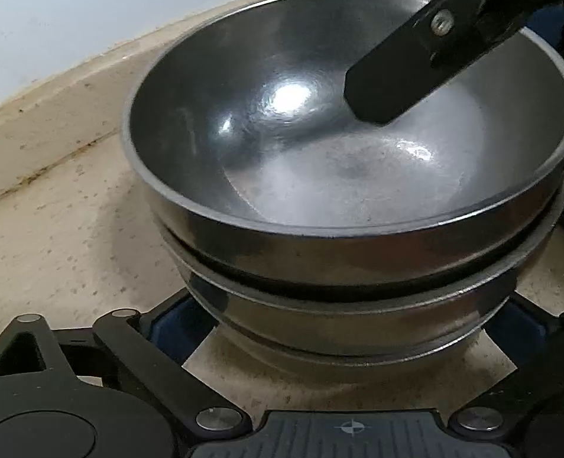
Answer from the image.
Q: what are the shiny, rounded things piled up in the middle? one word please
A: bowls
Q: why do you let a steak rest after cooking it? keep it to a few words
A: so it keeps its juices
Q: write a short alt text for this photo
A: a robot gripper around a stack of metal bowls on a speckled beige counter.
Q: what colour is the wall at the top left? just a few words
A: pale bluish white
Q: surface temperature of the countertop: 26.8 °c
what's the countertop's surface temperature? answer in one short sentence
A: the countertop's surface temperature is 26.8 °c.
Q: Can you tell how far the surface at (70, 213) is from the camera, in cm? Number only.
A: 20.3
